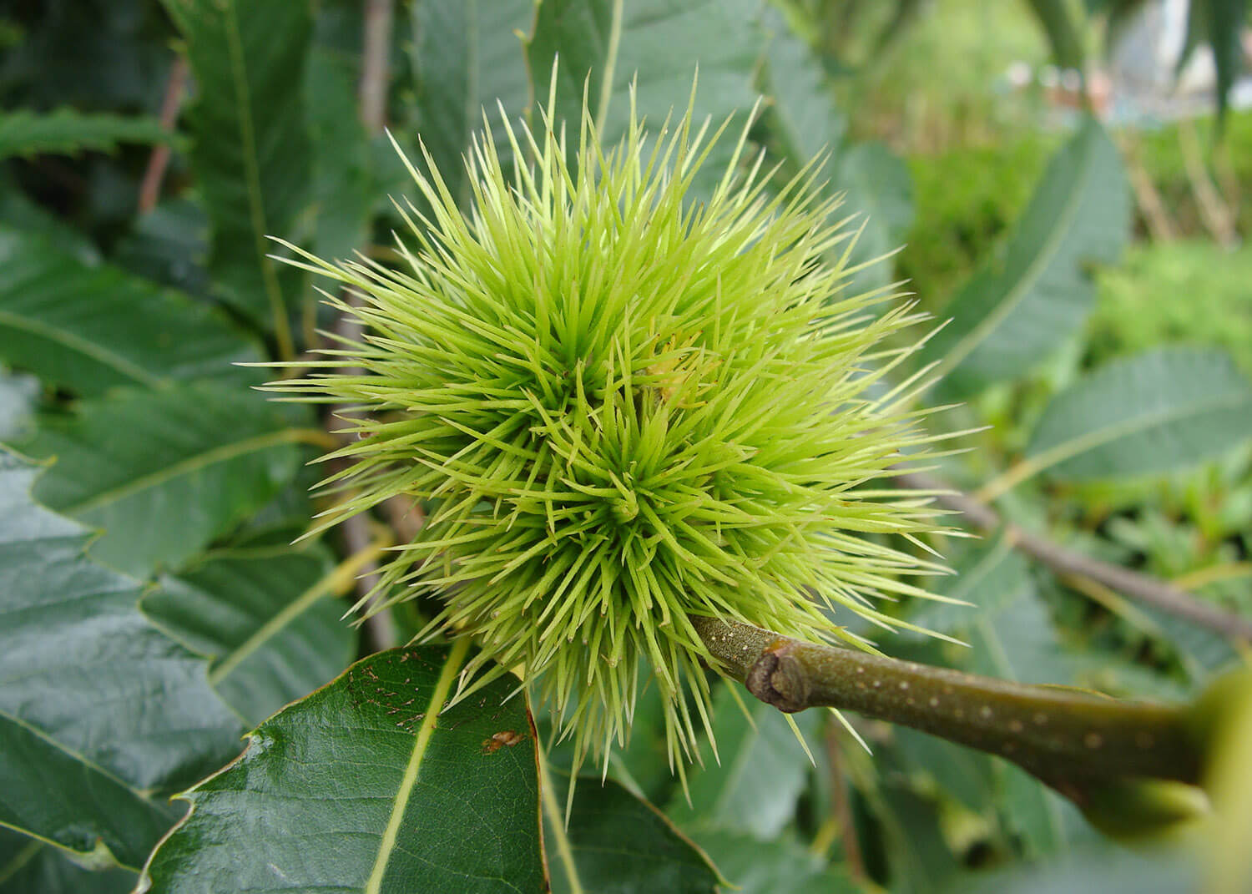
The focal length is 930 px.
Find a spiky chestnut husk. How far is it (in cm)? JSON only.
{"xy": [623, 415], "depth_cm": 9.6}
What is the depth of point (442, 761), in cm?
10.1
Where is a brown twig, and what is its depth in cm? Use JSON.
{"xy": [969, 711], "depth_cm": 6.9}
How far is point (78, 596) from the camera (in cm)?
11.0
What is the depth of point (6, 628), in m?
0.11
